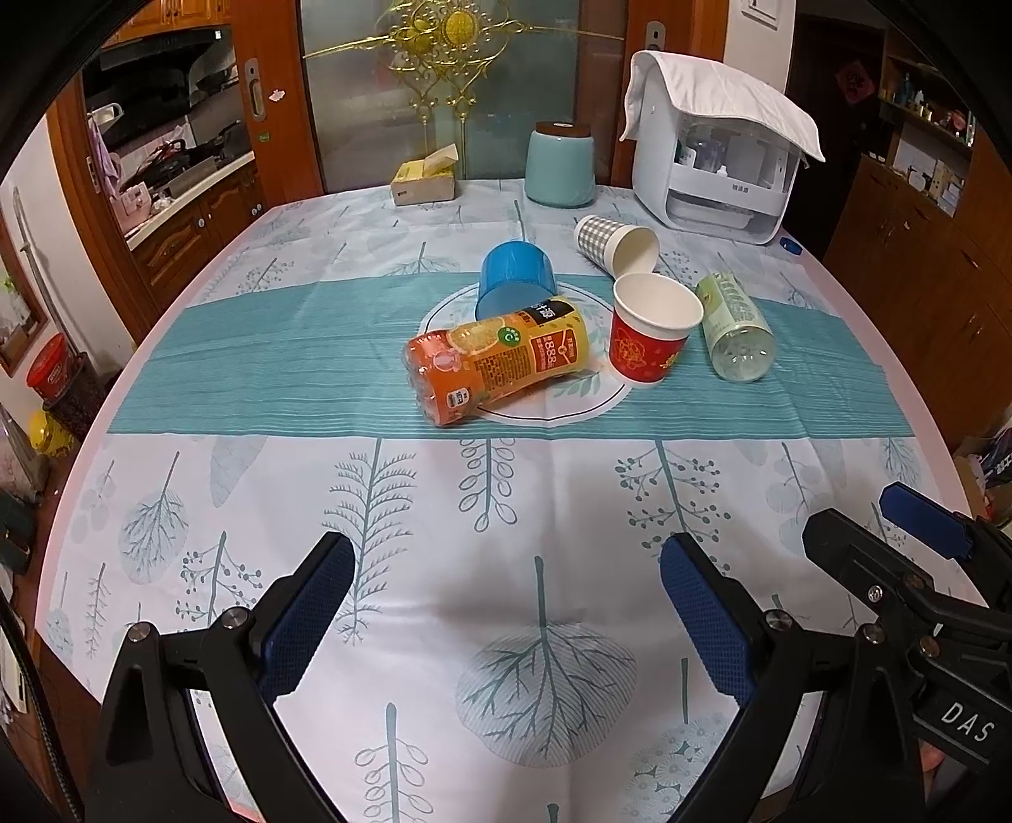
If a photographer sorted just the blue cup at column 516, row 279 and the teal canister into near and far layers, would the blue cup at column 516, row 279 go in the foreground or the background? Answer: The foreground
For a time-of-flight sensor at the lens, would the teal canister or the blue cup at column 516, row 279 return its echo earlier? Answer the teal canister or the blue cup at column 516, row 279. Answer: The blue cup
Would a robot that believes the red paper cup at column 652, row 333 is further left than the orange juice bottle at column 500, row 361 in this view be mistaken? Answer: Yes
